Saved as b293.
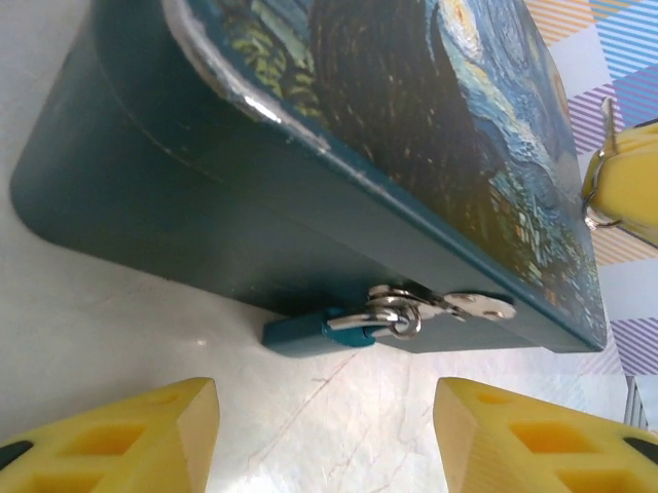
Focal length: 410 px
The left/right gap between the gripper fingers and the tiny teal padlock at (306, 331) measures 0.5 centimeters left.
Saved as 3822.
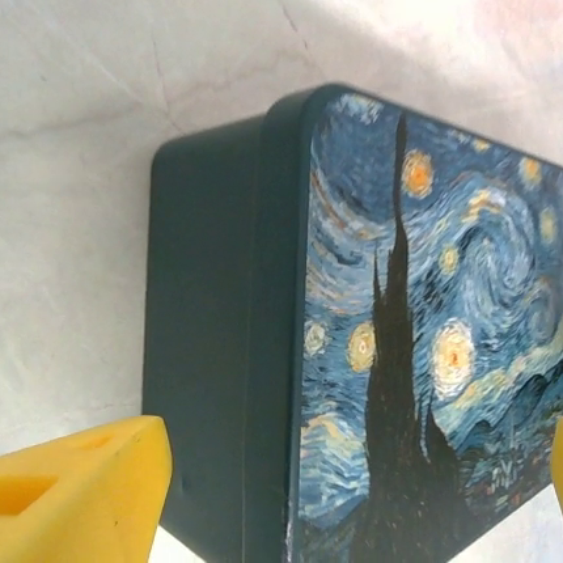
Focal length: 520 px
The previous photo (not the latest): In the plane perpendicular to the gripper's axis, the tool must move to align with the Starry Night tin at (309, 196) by 0.3 centimeters left and 5.5 centimeters up.
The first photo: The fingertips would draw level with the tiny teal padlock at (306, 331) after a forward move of 2.3 centimeters.
